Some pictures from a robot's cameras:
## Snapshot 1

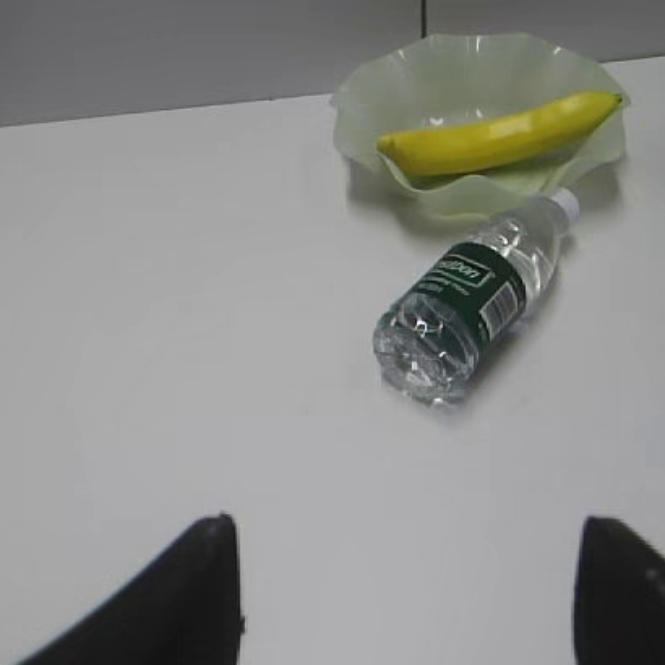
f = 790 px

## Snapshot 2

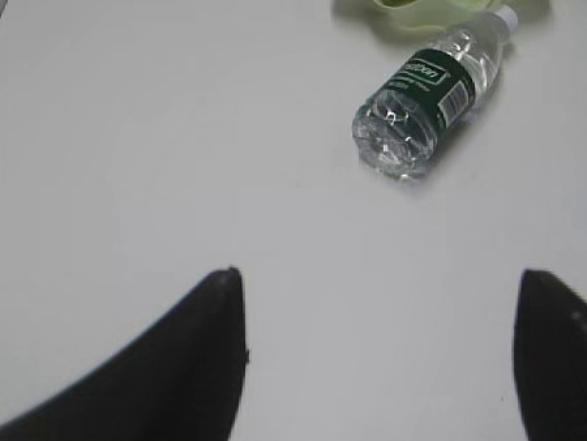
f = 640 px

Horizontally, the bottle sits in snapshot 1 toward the right.
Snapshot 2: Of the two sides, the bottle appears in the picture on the right.
